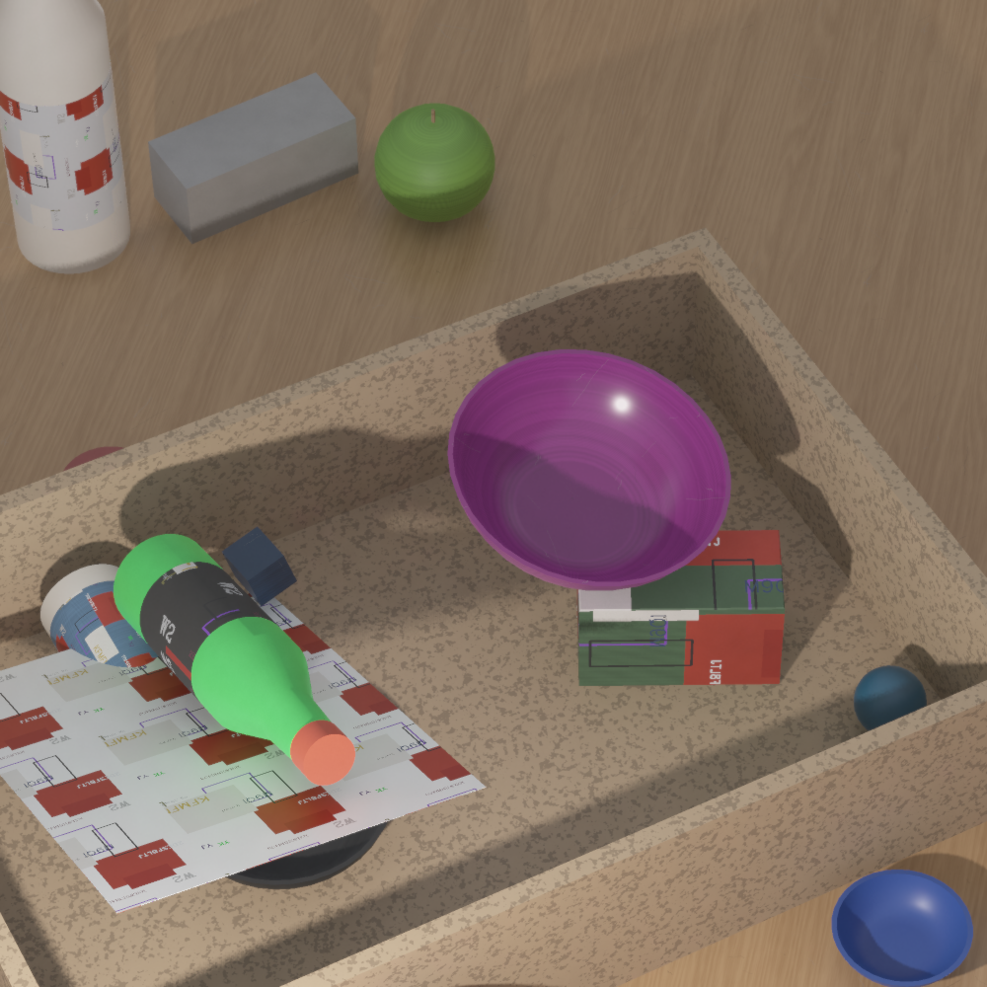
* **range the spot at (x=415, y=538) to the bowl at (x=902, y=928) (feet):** 1.3
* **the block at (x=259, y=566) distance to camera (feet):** 7.0
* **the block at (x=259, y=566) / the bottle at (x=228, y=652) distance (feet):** 0.6
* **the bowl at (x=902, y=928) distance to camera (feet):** 6.8
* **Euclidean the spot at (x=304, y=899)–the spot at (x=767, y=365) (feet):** 1.4
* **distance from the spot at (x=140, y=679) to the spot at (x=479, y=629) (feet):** 0.8
